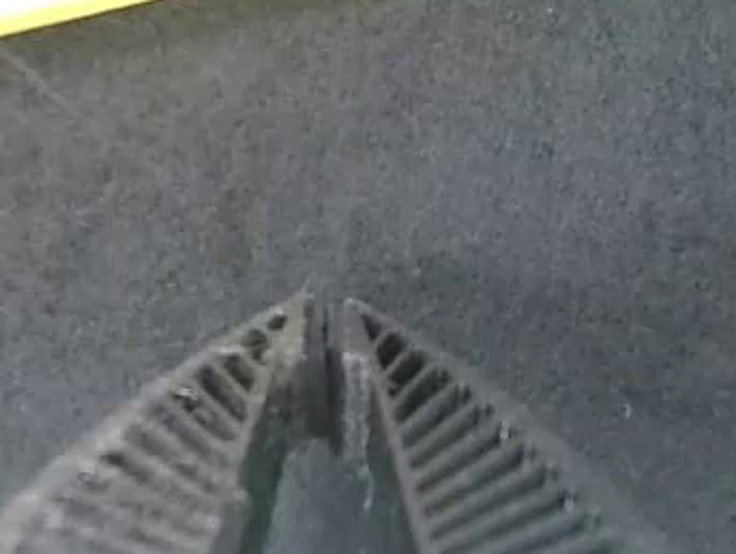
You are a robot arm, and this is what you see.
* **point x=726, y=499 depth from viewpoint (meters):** 0.140
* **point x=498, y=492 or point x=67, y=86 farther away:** point x=67, y=86
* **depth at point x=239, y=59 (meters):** 0.137
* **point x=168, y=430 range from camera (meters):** 0.101
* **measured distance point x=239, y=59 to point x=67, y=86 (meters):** 0.024
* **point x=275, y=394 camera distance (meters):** 0.110
